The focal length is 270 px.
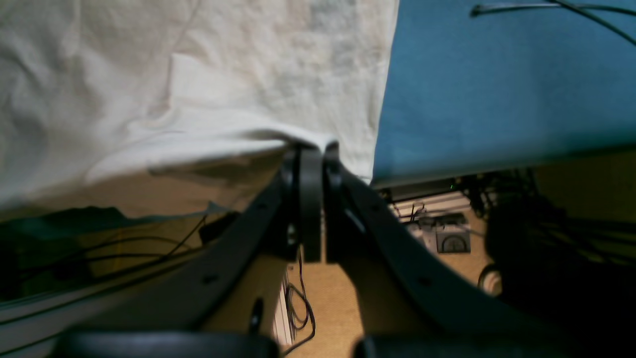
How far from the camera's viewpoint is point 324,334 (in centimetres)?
95.0

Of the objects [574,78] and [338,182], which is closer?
[338,182]

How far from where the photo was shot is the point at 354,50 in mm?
211

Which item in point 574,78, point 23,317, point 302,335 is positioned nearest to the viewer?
point 574,78

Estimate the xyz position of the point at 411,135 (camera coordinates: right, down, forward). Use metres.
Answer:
(0.069, -0.033, 0.204)

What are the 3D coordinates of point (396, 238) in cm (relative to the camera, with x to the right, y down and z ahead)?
(2.0, 1.5, 6.9)

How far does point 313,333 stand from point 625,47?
102.8cm

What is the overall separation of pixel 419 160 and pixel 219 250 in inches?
6.74

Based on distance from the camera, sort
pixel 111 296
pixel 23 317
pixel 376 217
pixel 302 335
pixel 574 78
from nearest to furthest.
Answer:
pixel 376 217, pixel 574 78, pixel 23 317, pixel 111 296, pixel 302 335

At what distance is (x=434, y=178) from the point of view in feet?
0.690

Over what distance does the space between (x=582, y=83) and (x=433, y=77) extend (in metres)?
0.098

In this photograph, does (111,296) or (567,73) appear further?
(111,296)

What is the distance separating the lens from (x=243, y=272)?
0.198 ft

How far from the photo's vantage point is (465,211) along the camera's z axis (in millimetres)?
848

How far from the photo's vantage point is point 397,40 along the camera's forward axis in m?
0.209

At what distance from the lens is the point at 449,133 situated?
199mm

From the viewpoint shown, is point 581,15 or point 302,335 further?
point 302,335

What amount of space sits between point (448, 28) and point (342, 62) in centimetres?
8.2

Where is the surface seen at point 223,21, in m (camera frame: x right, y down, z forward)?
(-0.078, -0.129, 0.222)

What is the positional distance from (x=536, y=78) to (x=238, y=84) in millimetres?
220

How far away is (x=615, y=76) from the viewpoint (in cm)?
18.1

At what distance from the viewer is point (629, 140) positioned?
0.179 metres
